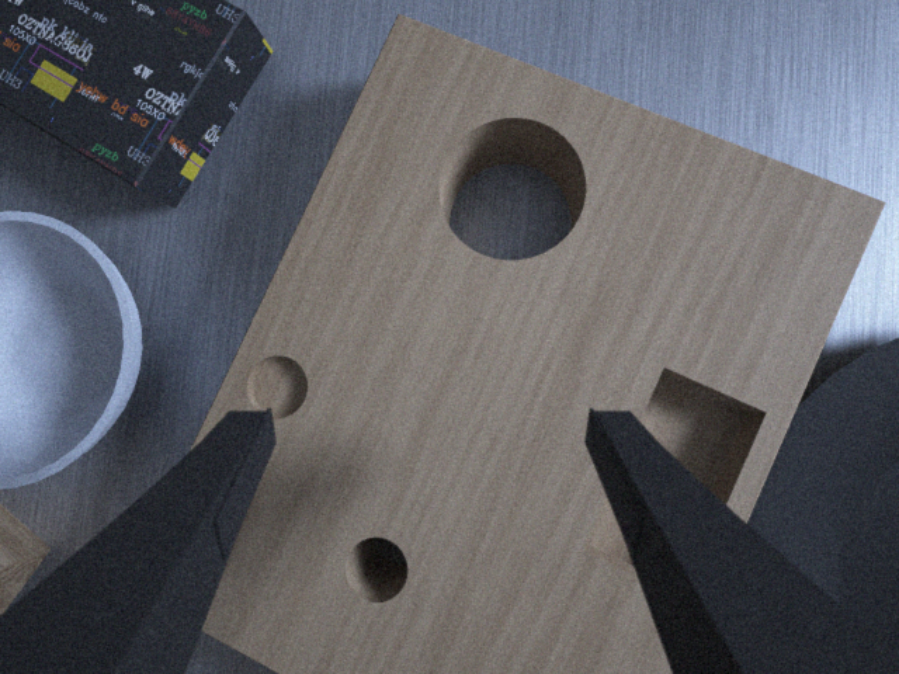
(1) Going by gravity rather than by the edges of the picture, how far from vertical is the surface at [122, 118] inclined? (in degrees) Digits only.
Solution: 90
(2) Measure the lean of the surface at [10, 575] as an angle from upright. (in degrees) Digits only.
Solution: 0
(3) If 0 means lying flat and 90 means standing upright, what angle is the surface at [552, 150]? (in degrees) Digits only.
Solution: 90
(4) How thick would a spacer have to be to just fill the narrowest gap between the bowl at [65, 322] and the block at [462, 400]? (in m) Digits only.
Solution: 0.029
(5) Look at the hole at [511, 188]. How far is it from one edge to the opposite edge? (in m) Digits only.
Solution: 0.041
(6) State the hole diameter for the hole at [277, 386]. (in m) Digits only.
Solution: 0.018
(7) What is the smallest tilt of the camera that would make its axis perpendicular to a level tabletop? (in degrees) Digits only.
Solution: 7
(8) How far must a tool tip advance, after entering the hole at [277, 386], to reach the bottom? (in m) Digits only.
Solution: 0.004
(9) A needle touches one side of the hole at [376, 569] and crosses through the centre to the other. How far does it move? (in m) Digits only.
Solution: 0.017
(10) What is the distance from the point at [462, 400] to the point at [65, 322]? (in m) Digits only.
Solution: 0.148
